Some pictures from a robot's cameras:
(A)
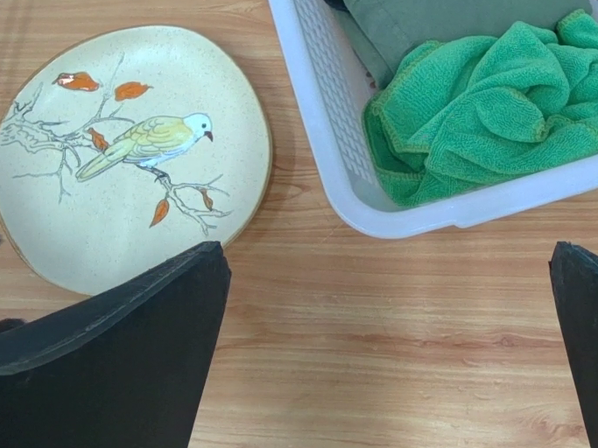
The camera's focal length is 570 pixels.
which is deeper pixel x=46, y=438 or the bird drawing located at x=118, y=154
The bird drawing located at x=118, y=154
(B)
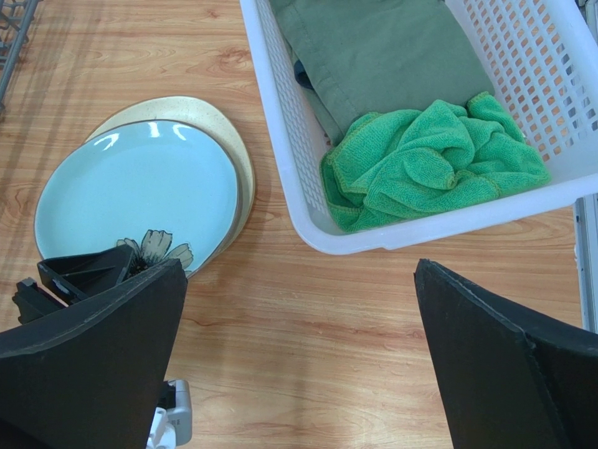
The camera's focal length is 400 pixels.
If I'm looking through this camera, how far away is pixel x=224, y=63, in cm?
About 46.9 cm
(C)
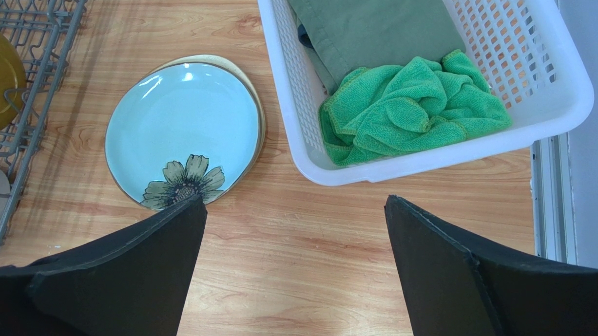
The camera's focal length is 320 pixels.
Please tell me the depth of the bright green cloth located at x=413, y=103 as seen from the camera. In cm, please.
About 29.5 cm
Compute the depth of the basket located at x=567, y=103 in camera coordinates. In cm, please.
About 27.4 cm
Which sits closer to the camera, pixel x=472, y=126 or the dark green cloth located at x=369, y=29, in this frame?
Pixel x=472, y=126
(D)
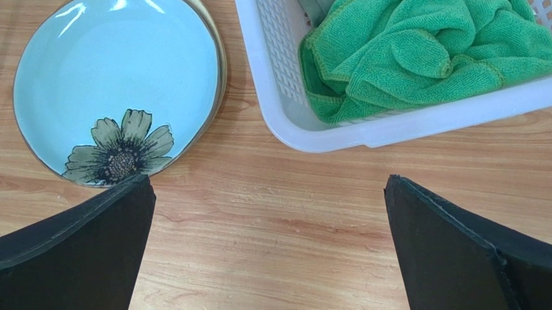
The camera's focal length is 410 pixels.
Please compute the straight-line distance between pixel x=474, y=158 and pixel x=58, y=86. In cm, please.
About 38.8 cm
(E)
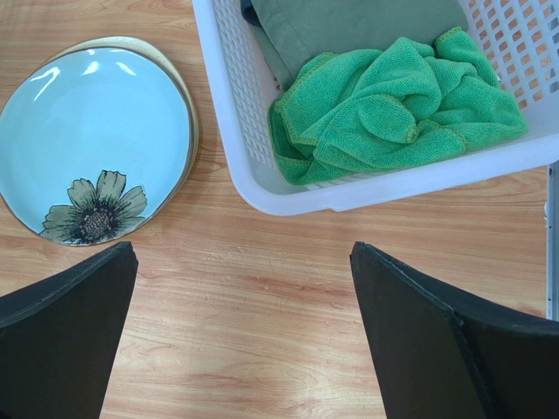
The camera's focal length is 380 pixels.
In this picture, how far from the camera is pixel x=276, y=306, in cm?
About 34.5 cm
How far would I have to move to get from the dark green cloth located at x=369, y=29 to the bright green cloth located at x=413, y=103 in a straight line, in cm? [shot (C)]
About 12.9 cm
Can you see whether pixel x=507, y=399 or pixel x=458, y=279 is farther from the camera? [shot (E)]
Pixel x=458, y=279
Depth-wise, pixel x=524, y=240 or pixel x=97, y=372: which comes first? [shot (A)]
Pixel x=97, y=372
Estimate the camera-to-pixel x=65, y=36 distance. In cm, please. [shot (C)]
About 49.0 cm
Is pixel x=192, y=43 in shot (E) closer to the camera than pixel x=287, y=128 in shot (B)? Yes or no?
No
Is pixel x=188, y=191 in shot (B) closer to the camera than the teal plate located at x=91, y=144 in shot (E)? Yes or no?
No
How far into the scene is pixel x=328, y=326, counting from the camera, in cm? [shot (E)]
About 34.1 cm
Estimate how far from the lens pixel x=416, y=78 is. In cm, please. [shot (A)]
About 35.6 cm
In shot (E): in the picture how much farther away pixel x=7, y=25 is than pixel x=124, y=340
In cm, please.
About 5.3 cm
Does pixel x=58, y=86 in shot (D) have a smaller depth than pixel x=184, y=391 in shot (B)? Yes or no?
No
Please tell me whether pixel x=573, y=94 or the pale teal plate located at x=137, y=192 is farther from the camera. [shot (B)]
The pale teal plate located at x=137, y=192
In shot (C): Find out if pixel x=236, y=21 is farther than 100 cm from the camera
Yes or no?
No
